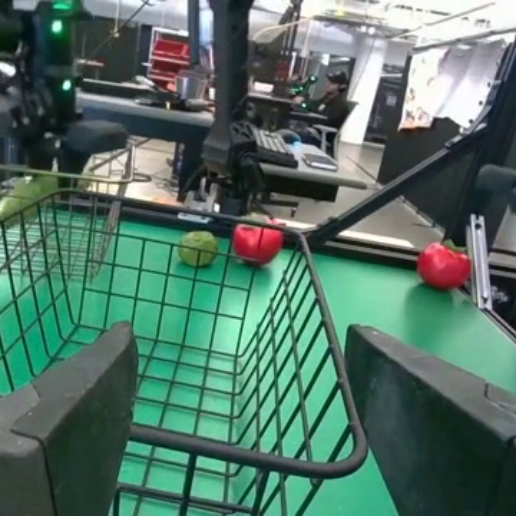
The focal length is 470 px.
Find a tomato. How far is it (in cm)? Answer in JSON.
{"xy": [445, 265], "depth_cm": 65.6}
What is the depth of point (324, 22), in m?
3.688
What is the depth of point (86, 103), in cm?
107.6
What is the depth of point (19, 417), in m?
0.063
